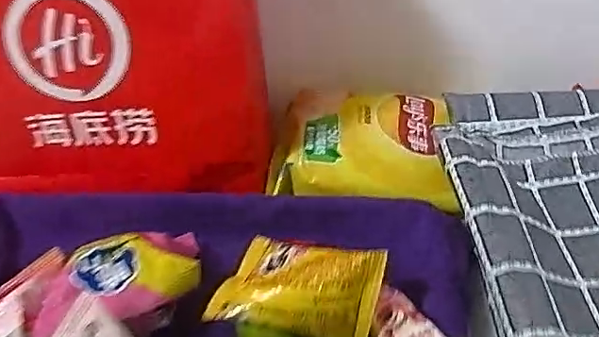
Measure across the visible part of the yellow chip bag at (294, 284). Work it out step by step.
Actual span ≈ 7.6 cm
Edges: (238, 269), (373, 307)
Span in the image = √((373 − 238)² + (307 − 269)²) = 140 px
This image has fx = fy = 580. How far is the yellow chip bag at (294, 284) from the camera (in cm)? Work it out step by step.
Distance from the camera = focal length × actual span / span in the image = 580 × 7.6 / 140 = 31.5 cm
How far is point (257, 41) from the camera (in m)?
0.36
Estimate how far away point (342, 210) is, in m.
0.38
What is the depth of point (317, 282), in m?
0.29
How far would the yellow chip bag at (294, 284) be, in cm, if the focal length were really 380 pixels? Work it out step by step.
Distance from the camera = focal length × actual span / span in the image = 380 × 7.6 / 140 = 20.6 cm
